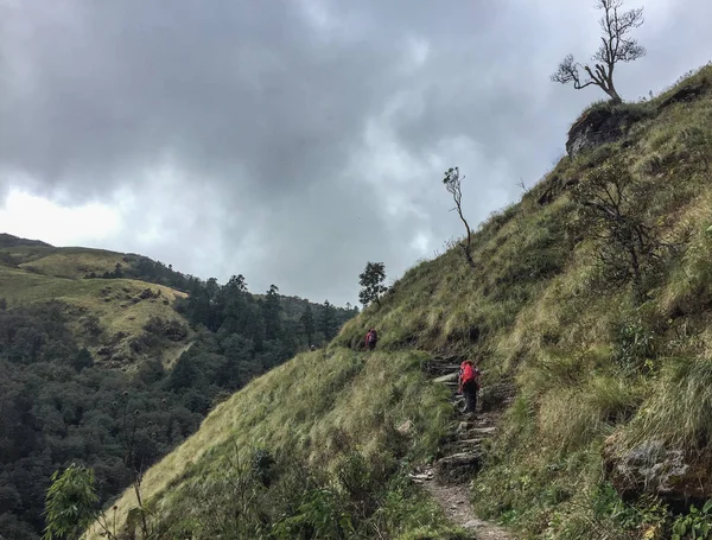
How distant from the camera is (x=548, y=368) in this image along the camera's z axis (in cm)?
785

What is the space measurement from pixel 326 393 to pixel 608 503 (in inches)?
473

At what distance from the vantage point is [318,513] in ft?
16.6

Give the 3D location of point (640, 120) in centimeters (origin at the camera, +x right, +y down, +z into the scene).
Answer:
(1184, -623, 2006)

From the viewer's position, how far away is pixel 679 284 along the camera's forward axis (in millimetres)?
6961

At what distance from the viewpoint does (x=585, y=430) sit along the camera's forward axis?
5.97 m

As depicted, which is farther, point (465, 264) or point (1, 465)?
point (1, 465)

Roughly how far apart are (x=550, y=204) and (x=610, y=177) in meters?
9.57

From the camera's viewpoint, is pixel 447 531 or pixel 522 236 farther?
pixel 522 236

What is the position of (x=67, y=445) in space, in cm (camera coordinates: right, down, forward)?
(-3846, 2338, 6412)

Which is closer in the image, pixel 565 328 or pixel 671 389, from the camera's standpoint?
pixel 671 389

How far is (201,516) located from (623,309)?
8.08m

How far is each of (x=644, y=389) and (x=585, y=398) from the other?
2.48 feet

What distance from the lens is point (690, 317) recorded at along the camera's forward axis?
6.40 m

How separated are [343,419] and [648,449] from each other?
30.3 feet

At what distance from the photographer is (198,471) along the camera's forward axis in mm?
16125

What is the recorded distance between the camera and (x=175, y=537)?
6086 millimetres

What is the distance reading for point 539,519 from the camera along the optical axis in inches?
211

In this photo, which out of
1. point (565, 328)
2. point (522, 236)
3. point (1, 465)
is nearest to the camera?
point (565, 328)

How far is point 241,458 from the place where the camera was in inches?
574

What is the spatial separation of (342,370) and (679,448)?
12.9m

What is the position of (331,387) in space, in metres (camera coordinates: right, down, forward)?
(-0.81, 3.93, 16.11)

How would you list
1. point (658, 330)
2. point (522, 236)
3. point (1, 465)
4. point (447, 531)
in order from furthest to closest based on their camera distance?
1. point (1, 465)
2. point (522, 236)
3. point (658, 330)
4. point (447, 531)
